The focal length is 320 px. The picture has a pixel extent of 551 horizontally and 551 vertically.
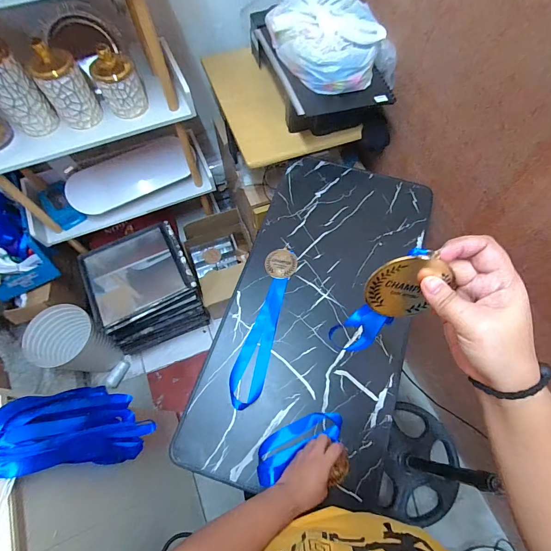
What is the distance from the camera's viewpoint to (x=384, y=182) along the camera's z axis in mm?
855

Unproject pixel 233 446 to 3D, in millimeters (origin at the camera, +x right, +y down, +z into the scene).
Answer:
(-79, 328, 605)

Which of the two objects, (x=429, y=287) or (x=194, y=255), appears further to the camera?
(x=194, y=255)

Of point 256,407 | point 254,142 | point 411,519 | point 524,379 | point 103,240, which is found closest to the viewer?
point 524,379

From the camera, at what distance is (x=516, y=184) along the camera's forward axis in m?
0.628

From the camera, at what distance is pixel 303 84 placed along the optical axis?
774 millimetres

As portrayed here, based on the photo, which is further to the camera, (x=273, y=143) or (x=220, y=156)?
(x=220, y=156)

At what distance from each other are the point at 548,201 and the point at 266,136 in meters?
0.664

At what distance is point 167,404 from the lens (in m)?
1.331

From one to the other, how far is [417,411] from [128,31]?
165.3 centimetres

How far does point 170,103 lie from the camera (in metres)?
0.928

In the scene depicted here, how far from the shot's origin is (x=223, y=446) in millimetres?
604

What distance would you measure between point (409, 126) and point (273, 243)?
483mm

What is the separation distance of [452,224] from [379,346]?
416 mm

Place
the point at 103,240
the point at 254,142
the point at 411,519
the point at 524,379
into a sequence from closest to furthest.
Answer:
the point at 524,379 → the point at 254,142 → the point at 411,519 → the point at 103,240

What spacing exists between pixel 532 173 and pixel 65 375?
64.17 inches

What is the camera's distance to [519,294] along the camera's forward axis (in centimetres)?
23.3

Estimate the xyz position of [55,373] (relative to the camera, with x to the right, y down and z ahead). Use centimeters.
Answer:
(-87.8, 39.6, 132.0)

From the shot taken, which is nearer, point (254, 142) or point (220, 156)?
point (254, 142)

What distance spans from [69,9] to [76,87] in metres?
0.245

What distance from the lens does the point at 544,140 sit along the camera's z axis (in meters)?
0.550

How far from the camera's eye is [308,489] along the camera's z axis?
48.4cm

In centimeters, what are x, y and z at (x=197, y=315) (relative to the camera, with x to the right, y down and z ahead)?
(-31.6, 16.5, 132.4)
